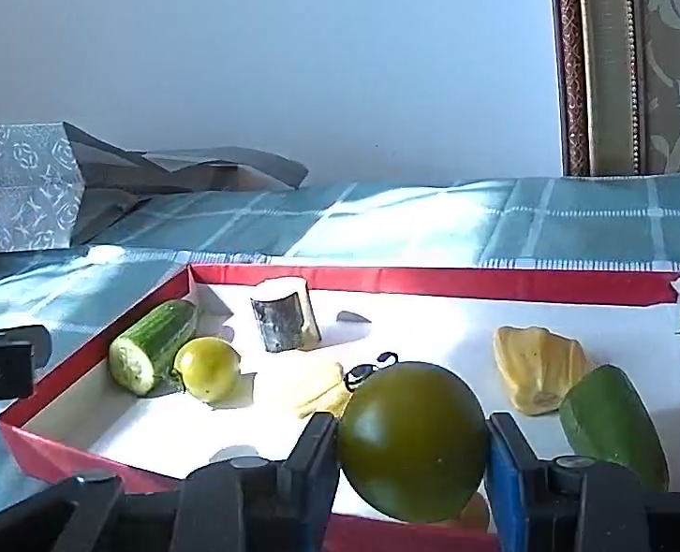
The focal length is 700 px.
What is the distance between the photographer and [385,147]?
0.782 m

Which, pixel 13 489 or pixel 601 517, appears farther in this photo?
pixel 13 489

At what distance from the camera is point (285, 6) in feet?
2.499

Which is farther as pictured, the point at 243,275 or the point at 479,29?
the point at 479,29

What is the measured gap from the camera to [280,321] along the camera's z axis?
39.0 cm

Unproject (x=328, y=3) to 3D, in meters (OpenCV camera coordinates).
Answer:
(-0.017, -0.303, 0.740)

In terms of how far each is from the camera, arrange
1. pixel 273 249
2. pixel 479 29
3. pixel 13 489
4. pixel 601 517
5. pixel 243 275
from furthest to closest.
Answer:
pixel 479 29 > pixel 273 249 > pixel 243 275 > pixel 13 489 > pixel 601 517

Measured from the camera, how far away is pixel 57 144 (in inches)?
23.45

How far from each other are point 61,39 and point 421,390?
3.097ft

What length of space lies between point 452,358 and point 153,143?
2.172 ft

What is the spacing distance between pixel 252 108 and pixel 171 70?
0.127 m

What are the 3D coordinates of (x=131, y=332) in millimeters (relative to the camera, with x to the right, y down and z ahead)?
(-117, 32, 382)

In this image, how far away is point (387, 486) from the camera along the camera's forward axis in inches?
5.03

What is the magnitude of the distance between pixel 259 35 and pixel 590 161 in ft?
1.333

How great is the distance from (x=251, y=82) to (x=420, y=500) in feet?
2.464

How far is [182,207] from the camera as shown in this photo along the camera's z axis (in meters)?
0.696

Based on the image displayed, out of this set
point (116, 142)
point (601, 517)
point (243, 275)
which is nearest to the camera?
point (601, 517)

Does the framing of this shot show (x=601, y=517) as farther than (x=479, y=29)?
No

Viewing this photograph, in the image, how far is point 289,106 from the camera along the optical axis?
2.655 ft

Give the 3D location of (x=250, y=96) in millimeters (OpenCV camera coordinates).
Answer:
(-110, -215, 824)

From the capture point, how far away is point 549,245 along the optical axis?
47.8 cm

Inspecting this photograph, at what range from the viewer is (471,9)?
67.6 cm

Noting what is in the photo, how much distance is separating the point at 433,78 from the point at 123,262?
376 millimetres
